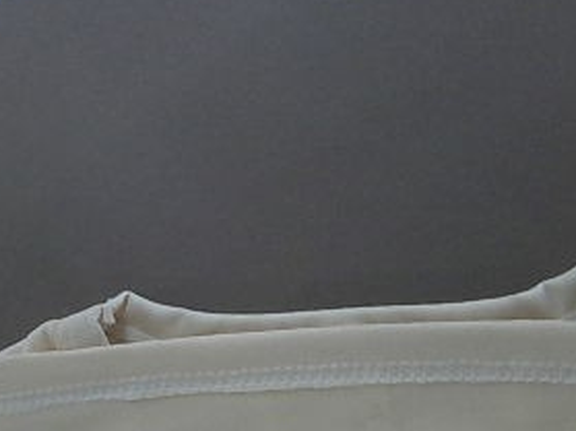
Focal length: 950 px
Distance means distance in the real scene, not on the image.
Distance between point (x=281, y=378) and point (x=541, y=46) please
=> 13.5 cm
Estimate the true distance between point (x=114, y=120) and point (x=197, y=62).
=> 3.5 cm
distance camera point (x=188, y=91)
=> 33.1 cm
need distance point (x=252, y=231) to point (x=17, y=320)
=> 8.7 cm
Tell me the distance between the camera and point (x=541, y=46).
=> 31.8 cm
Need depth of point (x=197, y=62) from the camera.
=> 33.2 cm
